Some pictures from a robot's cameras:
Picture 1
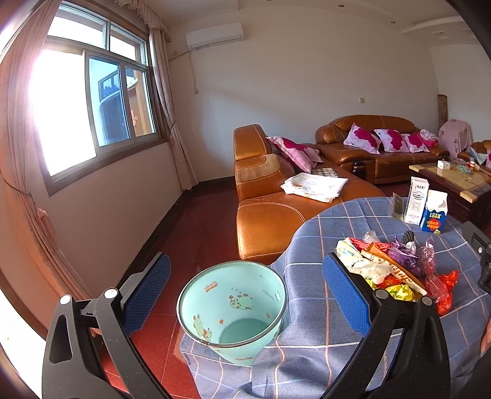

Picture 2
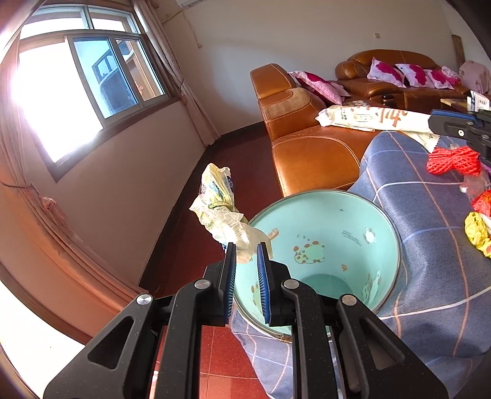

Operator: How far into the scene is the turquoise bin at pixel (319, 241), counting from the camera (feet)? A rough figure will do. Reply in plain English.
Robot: The range from the camera to the turquoise bin at pixel (319, 241) is 1 ft.
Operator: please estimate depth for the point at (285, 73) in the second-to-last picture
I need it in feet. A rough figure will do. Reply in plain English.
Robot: The distance between the lens and the point at (285, 73) in the second-to-last picture is 7 ft.
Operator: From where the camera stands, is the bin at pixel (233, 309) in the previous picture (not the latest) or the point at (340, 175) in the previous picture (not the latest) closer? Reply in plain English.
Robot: Between the bin at pixel (233, 309) in the previous picture (not the latest) and the point at (340, 175) in the previous picture (not the latest), the one closer to the camera is the bin at pixel (233, 309) in the previous picture (not the latest).
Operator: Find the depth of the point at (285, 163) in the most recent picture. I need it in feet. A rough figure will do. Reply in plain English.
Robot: The camera's distance to the point at (285, 163) in the most recent picture comes out to 3 ft.
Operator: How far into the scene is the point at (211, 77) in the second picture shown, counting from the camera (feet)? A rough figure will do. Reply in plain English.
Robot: The distance between the lens and the point at (211, 77) in the second picture shown is 7 ft.
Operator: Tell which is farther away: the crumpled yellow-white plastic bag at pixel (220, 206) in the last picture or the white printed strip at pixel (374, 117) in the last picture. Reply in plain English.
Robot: Of the crumpled yellow-white plastic bag at pixel (220, 206) in the last picture and the white printed strip at pixel (374, 117) in the last picture, the one farther from the camera is the white printed strip.
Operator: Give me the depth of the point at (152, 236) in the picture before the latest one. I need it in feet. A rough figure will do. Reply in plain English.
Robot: The depth of the point at (152, 236) in the picture before the latest one is 5 ft.
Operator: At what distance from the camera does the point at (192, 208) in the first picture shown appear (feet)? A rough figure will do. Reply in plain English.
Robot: The z-distance from the camera to the point at (192, 208) in the first picture shown is 8 ft.
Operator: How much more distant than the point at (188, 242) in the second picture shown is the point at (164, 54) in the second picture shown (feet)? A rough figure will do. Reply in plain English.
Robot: The depth gap between the point at (188, 242) in the second picture shown and the farther point at (164, 54) in the second picture shown is 1 ft.
